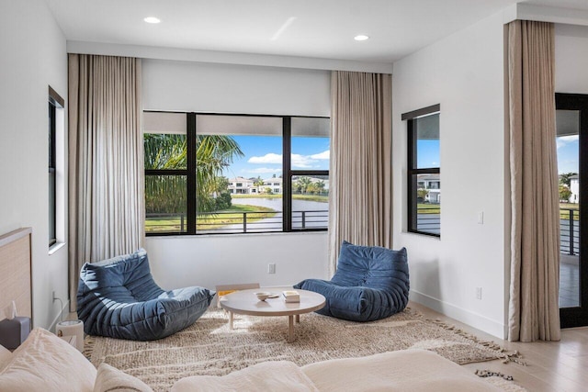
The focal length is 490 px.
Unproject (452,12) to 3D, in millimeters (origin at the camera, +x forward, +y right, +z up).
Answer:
(4246, 1374, 1593)

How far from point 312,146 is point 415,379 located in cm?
440

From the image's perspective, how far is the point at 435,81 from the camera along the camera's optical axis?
16.9 feet

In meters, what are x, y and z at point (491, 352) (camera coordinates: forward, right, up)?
(3.78, 1.53, -1.21)

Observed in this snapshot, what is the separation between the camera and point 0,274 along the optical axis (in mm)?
2617

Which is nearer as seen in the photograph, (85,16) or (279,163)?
(85,16)

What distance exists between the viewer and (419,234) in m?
5.59

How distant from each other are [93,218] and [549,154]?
4.46 metres

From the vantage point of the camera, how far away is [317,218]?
6.20 meters

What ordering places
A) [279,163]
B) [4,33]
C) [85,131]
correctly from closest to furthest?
[4,33]
[85,131]
[279,163]

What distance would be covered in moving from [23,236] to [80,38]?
105 inches

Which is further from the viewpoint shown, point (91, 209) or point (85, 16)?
point (91, 209)

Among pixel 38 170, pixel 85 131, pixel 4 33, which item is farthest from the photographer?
pixel 85 131

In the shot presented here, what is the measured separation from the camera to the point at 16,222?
3.03 meters

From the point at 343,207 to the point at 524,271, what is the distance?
234 cm

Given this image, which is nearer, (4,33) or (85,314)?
(4,33)

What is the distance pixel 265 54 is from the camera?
5.58m

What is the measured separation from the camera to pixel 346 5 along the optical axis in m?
4.09

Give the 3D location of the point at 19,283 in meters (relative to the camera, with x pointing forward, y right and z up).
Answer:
(3.05, -1.71, -0.54)

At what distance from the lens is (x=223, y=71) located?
569 centimetres

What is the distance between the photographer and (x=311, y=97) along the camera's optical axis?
5984 mm

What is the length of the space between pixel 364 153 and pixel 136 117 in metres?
2.69

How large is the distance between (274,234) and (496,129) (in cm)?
279
